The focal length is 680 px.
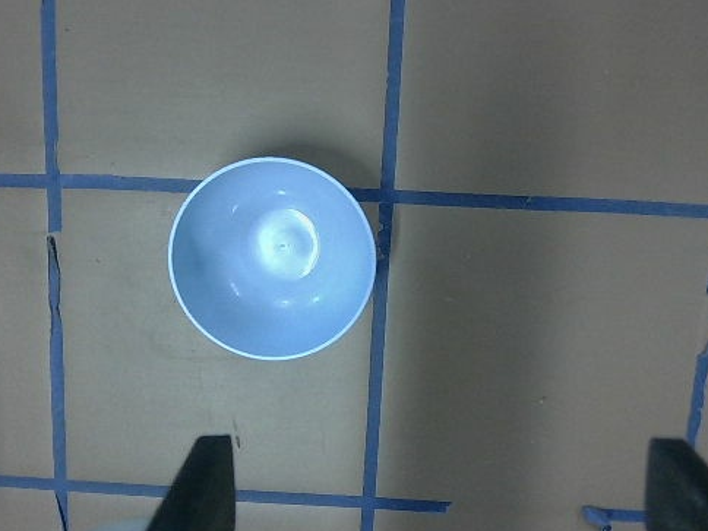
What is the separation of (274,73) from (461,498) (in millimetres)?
349

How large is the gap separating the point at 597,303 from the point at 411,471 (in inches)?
7.48

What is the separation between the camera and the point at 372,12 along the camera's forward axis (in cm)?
45.8

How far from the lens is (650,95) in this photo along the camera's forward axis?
1.524 ft

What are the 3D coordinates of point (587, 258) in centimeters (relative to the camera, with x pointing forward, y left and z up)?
(49.0, -16.9, 0.5)

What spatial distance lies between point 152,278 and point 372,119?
20.0cm

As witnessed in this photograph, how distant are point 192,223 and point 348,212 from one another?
104 mm

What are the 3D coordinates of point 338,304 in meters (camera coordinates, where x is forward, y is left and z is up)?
(0.465, 0.010, -0.027)

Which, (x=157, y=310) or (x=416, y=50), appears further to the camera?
(x=157, y=310)

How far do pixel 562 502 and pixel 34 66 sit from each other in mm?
507

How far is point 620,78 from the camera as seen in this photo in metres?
0.462

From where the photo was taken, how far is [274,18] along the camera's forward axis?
462 millimetres

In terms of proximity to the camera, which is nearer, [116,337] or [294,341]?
[294,341]

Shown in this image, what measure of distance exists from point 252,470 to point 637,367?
11.90 inches

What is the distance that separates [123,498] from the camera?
543mm

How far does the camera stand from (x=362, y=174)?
0.484 metres

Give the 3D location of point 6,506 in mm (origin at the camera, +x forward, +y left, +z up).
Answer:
(548, 276, -191)

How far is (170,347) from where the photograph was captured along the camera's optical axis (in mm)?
516

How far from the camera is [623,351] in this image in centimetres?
50.4

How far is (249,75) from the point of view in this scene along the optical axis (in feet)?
1.545

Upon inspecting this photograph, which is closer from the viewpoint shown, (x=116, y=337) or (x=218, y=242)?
(x=218, y=242)
